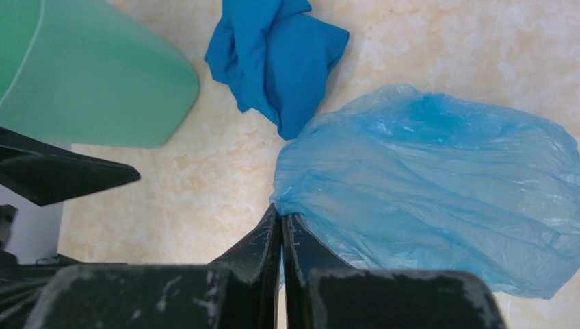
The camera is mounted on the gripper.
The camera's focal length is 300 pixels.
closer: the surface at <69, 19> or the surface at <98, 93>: surface at <69, 19>
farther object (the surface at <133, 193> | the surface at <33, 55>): surface at <133, 193>
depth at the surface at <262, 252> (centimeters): 8.5
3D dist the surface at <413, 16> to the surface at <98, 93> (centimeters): 43.5
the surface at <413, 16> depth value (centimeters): 40.7
